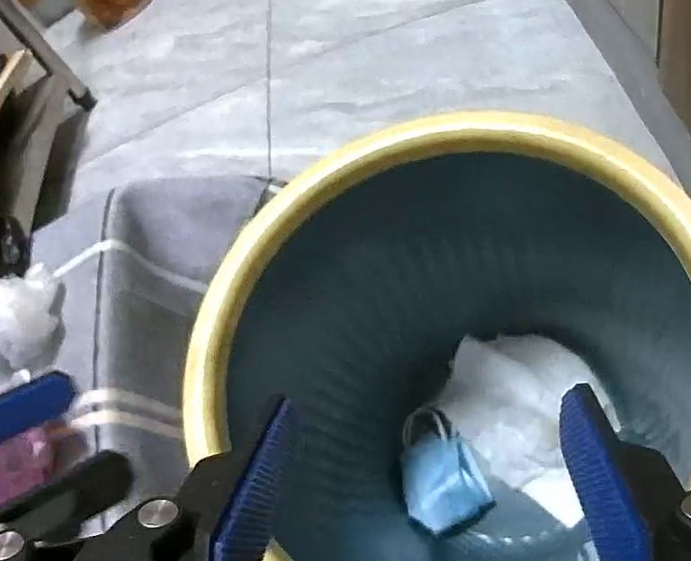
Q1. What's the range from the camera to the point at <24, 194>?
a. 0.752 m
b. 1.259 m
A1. a. 0.752 m

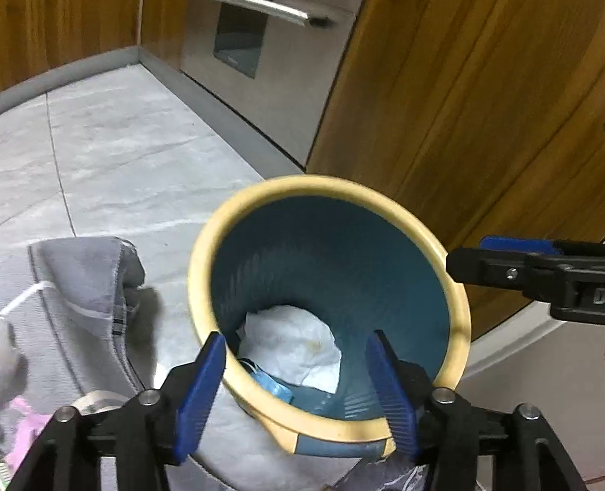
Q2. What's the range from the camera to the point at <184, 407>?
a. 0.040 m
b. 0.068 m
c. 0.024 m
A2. b. 0.068 m

